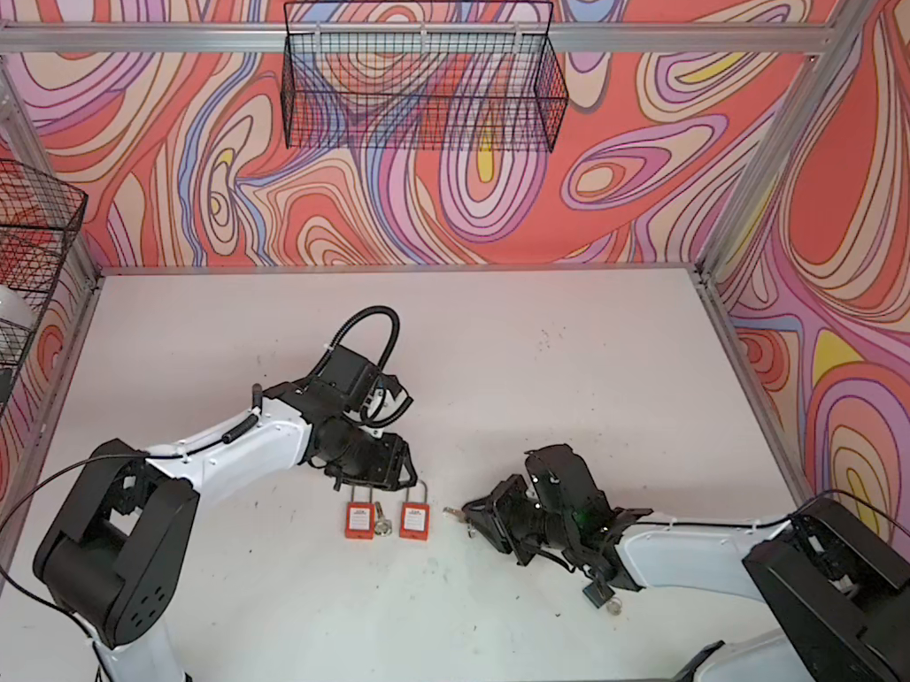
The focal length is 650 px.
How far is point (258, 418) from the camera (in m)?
0.60
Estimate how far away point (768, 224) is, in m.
1.12
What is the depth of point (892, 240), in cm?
84.1
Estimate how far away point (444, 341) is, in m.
1.14
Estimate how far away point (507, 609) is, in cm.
84.1
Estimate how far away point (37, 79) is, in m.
0.98
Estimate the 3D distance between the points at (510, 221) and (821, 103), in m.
0.50
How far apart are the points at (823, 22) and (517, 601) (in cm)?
92.6
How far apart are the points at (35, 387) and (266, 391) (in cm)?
60.8
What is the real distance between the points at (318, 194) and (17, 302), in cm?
54.9
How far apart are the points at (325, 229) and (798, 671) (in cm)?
93.7
